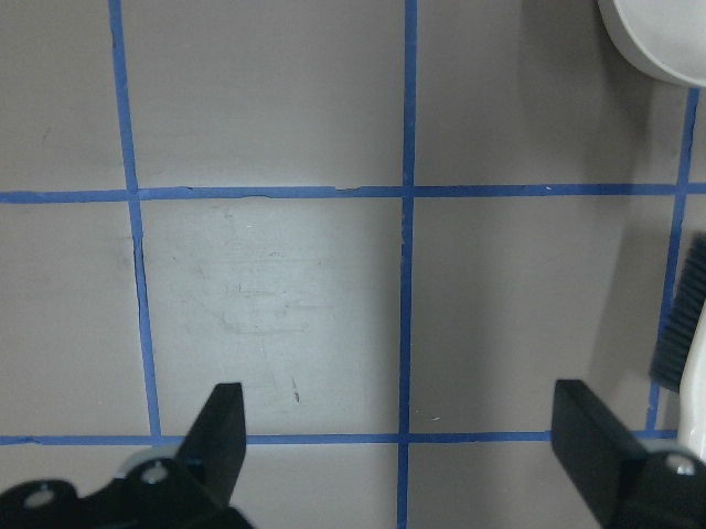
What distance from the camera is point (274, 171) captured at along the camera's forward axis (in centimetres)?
44.3

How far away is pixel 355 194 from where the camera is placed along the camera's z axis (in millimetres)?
448

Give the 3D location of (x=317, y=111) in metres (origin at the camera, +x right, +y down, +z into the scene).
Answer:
(-0.038, -0.127, 0.433)

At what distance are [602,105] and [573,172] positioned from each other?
0.196 feet

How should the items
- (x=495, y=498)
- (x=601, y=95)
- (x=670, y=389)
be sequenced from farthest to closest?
(x=495, y=498), (x=670, y=389), (x=601, y=95)

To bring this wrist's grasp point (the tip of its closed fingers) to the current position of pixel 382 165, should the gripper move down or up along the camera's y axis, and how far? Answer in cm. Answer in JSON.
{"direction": "up", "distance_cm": 12.2}

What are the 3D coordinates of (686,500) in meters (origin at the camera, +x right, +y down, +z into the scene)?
(0.056, 0.041, 0.088)

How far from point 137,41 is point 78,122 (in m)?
0.08

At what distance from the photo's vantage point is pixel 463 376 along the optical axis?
485 mm

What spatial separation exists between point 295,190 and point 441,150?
0.427 ft

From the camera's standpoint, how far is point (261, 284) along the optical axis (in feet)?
1.52

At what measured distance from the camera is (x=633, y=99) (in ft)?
1.42

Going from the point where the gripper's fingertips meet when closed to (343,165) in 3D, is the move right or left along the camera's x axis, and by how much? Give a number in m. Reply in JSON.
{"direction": "left", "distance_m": 0.027}

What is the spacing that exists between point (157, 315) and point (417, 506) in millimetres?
314

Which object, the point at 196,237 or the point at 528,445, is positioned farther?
the point at 528,445

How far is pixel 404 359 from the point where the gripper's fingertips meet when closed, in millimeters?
327

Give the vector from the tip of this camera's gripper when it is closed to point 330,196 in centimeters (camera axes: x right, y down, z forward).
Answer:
(-3.9, -9.6, 28.9)

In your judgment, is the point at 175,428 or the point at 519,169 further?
the point at 175,428

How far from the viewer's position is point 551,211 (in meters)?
0.45

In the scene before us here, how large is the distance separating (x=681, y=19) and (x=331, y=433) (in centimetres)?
47.2

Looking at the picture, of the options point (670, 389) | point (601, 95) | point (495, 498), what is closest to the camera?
point (601, 95)

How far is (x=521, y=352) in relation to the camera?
0.48 meters

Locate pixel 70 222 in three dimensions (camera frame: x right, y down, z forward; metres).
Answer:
(-0.255, -0.036, 0.450)

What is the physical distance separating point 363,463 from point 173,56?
40.5cm

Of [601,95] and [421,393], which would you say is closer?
[601,95]

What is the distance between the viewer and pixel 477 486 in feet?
1.67

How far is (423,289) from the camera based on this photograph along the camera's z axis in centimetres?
46.7
